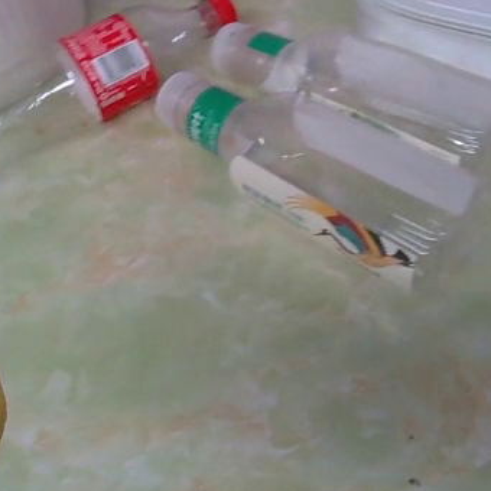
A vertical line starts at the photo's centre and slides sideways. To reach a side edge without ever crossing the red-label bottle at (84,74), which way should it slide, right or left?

right

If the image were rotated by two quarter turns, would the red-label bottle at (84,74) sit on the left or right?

right

